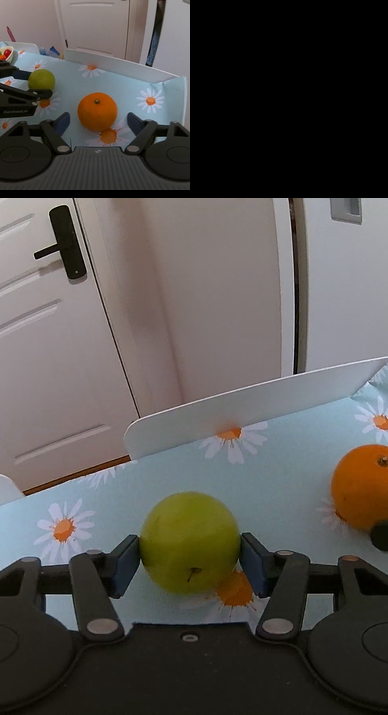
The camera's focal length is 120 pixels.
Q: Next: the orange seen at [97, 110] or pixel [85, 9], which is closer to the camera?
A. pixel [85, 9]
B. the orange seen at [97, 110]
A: B
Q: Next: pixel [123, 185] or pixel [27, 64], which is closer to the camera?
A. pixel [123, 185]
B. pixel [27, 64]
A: A
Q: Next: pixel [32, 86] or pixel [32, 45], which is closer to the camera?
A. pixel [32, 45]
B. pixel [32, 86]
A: B
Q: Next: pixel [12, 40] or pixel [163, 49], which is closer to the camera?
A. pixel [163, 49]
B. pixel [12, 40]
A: A
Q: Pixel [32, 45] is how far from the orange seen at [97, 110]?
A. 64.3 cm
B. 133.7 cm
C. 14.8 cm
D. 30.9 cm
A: D
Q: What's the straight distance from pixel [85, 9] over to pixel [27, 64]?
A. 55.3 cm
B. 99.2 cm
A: B
